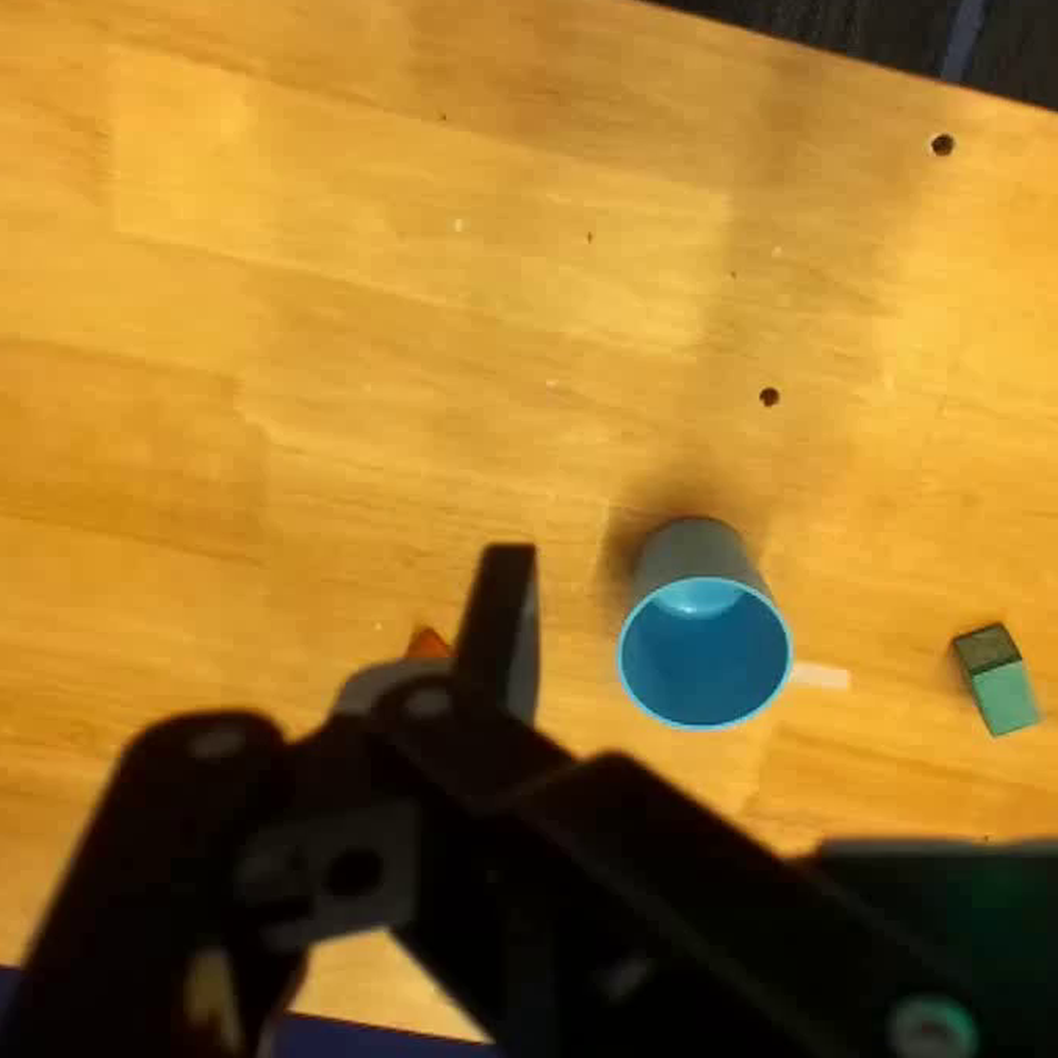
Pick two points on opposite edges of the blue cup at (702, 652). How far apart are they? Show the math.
True span ≈ 9.9 cm
Edges: (646, 540), (739, 725)
Span in pixels = √((739 − 646)² + (725 − 540)²) = 207 px
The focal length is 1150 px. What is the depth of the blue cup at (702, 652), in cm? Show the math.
Depth = focal length × true span ÷ span in pixels = 1150 × 9.9 ÷ 207 = 55.0 cm
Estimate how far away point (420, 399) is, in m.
0.549
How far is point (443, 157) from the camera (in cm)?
50.7
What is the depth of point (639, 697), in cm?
52.7
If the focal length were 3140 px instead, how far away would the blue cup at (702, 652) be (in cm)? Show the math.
Depth = focal length × true span ÷ span in pixels = 3140 × 9.9 ÷ 207 = 150.2 cm
